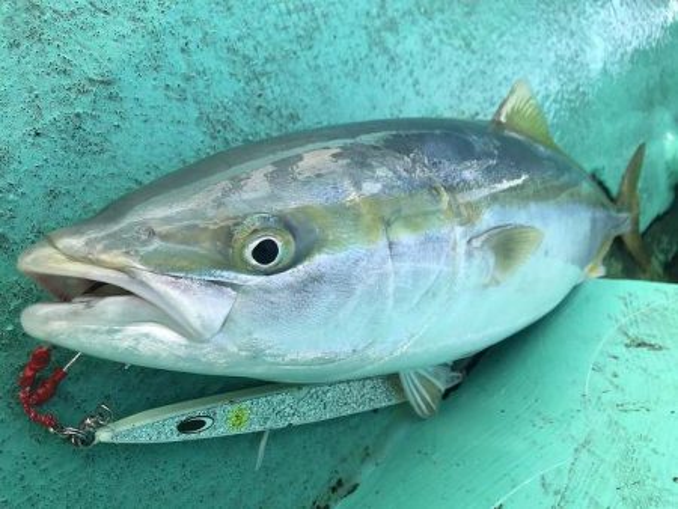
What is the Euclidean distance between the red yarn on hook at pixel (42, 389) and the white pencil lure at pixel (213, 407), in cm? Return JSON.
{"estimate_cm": 7.2}

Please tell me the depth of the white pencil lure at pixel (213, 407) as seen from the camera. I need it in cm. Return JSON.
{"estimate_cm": 46.9}

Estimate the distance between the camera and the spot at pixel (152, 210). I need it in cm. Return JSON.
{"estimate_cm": 39.4}

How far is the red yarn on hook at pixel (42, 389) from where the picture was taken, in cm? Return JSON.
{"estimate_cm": 44.1}

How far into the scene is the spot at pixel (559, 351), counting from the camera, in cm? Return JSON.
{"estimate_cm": 53.4}

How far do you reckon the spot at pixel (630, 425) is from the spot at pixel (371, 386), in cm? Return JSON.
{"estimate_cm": 12.2}

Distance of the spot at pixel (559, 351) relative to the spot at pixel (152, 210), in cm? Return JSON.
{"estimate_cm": 23.2}

